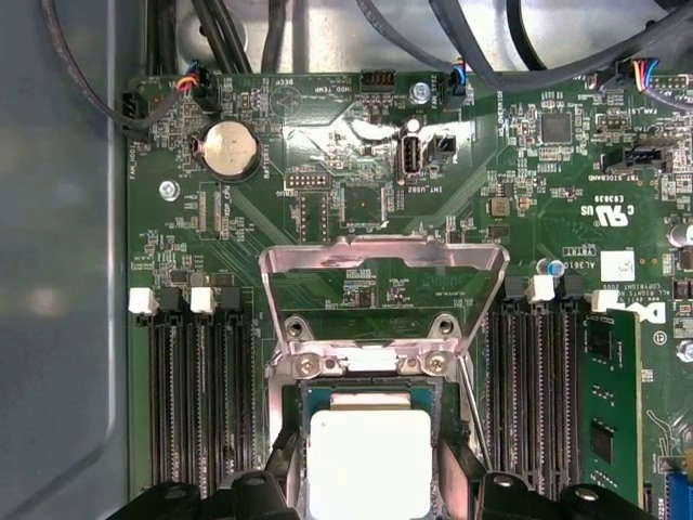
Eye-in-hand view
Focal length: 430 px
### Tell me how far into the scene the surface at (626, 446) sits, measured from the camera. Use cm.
13.3 cm.

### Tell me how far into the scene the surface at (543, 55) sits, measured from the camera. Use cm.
17.8 cm.

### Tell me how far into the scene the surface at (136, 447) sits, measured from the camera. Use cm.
15.8 cm.

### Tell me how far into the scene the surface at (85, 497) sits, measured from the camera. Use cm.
13.6 cm.

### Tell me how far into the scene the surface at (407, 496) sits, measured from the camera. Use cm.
14.5 cm.

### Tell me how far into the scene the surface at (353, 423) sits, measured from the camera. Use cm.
14.7 cm.

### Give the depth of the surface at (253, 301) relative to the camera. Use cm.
16.1 cm.

